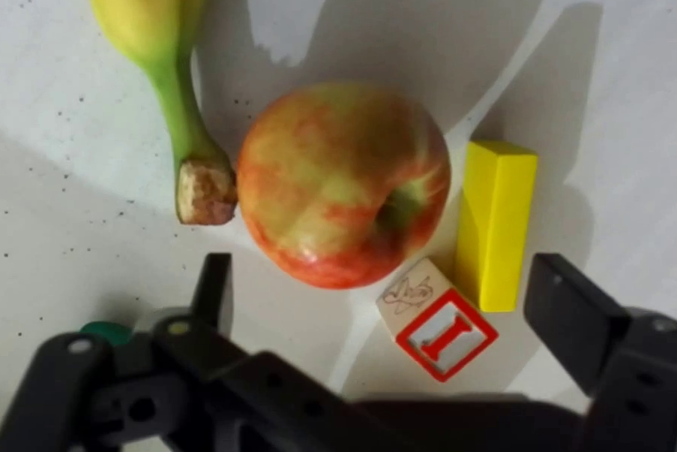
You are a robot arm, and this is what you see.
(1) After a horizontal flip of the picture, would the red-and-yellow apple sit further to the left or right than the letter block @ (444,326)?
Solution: Right.
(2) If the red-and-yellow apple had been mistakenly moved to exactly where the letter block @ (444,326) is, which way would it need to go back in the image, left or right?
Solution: Left.
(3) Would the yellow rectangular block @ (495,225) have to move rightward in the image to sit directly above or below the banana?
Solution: No.
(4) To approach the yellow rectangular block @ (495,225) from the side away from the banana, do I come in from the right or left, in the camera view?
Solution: Right.
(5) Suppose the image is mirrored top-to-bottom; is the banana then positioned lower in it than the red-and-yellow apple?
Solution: Yes.
